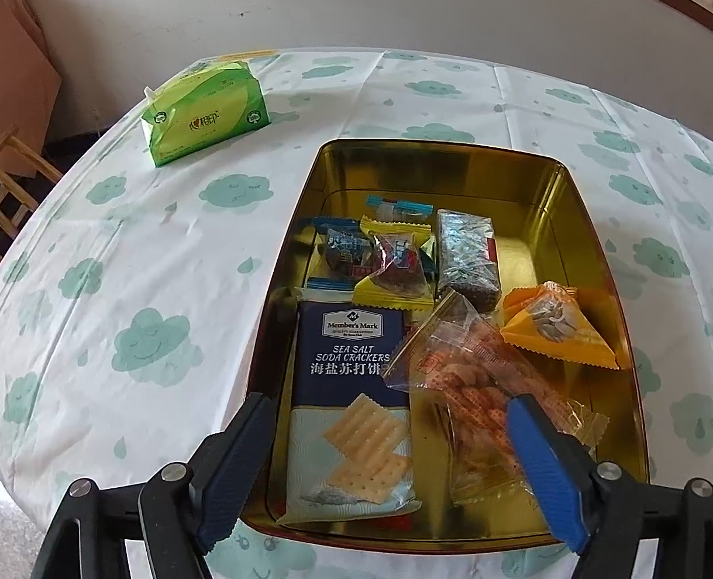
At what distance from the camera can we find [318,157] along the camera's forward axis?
0.742 ft

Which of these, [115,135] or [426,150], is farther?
[115,135]

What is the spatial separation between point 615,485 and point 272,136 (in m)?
0.374

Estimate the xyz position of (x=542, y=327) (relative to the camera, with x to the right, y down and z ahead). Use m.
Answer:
(0.089, 0.018, 0.157)

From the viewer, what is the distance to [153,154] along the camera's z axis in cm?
31.5

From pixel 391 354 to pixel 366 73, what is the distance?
40.4 centimetres

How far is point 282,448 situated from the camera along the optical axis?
0.148 metres

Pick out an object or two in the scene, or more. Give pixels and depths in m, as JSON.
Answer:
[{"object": "soda cracker pack", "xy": [349, 403], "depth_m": 0.154}, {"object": "toffee tin", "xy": [550, 207], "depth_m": 0.240}, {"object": "green tissue pack", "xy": [206, 113], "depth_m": 0.312}, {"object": "orange triangular packet", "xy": [558, 327], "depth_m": 0.156}]

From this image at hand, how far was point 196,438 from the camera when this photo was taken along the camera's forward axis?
0.581 feet

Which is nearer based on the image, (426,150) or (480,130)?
(426,150)

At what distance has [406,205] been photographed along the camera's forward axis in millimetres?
228

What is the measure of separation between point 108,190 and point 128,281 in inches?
6.46

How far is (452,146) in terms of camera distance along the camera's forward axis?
229 millimetres

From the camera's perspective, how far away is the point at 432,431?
174mm

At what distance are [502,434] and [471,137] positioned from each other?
0.942 feet

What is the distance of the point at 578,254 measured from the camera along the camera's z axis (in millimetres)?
196

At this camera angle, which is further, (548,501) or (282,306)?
(282,306)

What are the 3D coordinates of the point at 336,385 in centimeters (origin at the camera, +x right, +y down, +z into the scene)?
(-0.9, 4.3, 15.9)
